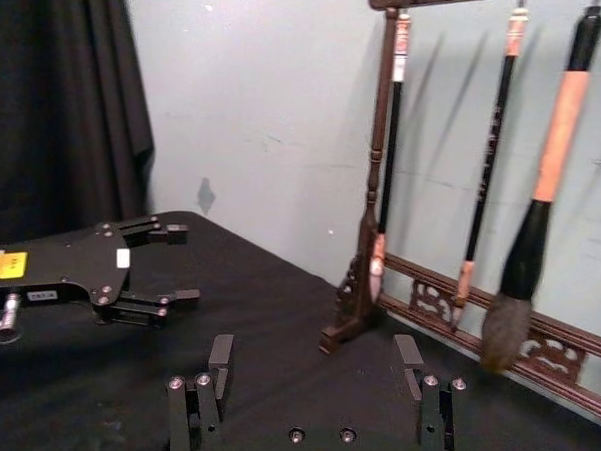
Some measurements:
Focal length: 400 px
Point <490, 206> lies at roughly 365 millimeters from the camera.
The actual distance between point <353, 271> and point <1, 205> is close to 765 millimeters.
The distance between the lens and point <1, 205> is 780 millimeters.
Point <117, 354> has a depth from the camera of 399 millimeters.
